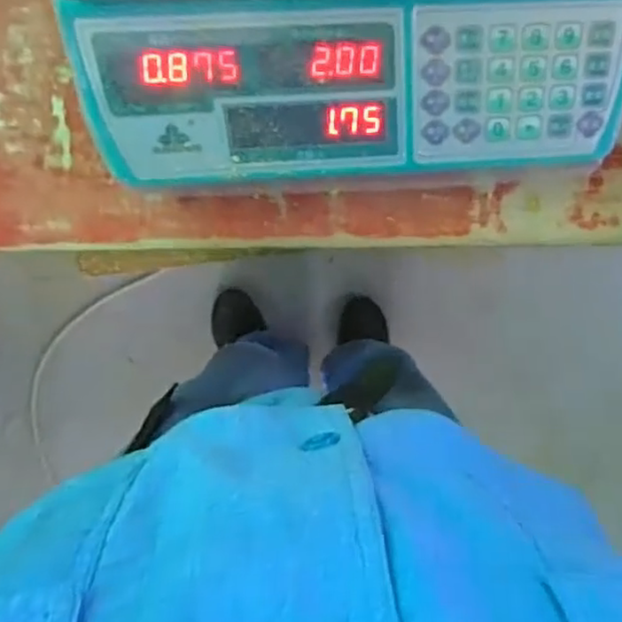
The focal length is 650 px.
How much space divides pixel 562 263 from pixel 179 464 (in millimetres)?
1151

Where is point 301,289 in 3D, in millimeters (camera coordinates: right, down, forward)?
(-8, -48, 1245)

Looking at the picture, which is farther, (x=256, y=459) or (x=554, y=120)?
(x=554, y=120)

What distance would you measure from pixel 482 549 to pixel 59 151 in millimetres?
327

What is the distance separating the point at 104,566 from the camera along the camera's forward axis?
0.774ft

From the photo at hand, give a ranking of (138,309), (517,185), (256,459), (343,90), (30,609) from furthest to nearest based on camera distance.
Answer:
1. (138,309)
2. (517,185)
3. (343,90)
4. (256,459)
5. (30,609)

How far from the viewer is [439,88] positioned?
33.4cm

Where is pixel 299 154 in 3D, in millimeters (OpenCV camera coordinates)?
(-4, -89, 359)

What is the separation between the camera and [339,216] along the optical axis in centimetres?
40.2

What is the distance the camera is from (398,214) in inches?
15.84

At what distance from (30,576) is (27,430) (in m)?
1.136

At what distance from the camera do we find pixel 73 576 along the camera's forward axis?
0.231 meters

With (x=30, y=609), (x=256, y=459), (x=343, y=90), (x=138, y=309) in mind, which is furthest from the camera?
(x=138, y=309)

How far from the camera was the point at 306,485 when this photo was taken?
0.820ft

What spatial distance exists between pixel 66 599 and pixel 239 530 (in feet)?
0.170

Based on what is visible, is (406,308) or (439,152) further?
(406,308)

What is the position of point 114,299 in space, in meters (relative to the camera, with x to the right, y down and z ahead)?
(-0.339, -0.032, 1.242)

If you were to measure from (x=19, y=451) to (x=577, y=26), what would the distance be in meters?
1.223

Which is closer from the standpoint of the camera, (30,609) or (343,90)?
(30,609)

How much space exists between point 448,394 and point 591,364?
30.1cm

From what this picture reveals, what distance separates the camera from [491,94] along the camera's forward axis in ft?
1.098

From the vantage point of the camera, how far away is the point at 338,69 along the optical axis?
0.333 metres

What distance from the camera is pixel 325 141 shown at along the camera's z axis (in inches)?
13.96
